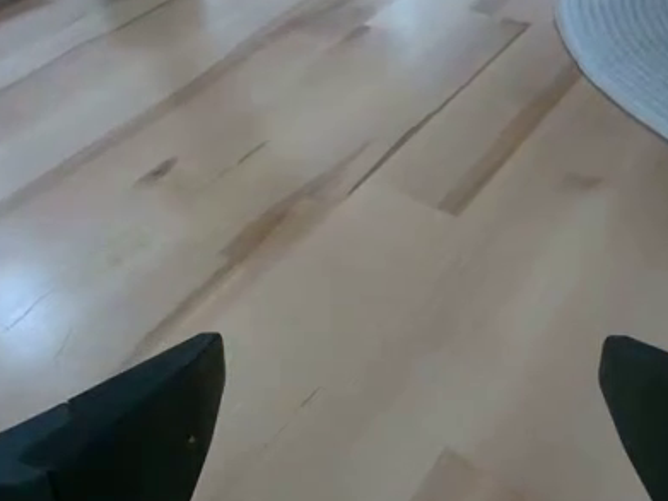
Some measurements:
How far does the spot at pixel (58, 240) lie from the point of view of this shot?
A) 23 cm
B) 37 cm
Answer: A) 23 cm
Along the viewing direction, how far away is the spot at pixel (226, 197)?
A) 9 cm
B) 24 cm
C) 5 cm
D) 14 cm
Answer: B) 24 cm
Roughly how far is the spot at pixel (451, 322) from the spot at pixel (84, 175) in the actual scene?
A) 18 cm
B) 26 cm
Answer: A) 18 cm
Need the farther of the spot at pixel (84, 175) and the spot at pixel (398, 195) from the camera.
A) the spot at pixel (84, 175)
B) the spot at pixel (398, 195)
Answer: A) the spot at pixel (84, 175)
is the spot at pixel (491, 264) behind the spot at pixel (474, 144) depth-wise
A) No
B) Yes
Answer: A) No
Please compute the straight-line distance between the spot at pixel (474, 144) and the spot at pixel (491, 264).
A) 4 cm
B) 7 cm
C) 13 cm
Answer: B) 7 cm
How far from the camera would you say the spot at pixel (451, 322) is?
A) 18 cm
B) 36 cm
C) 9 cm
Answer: A) 18 cm
